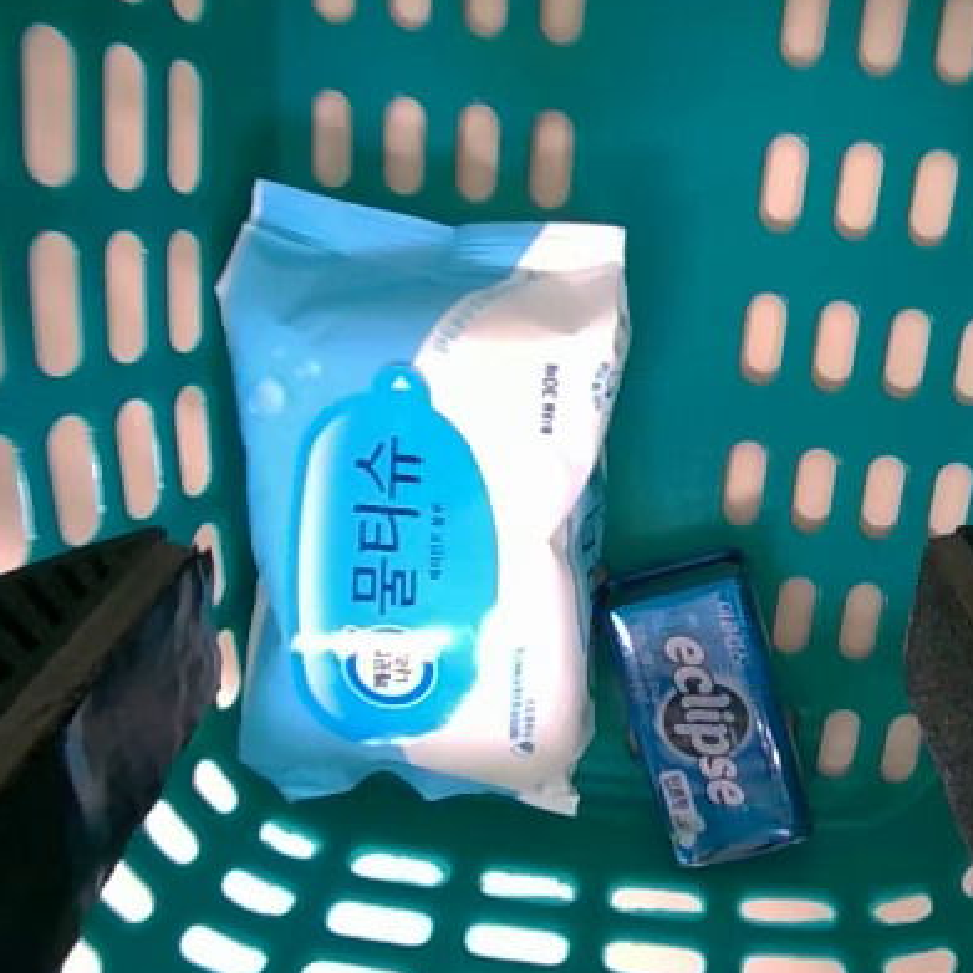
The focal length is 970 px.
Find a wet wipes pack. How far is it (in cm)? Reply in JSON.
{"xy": [426, 367], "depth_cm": 19.8}
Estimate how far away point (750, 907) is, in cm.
25.1
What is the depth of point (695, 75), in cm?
22.7
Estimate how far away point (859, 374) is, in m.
0.24
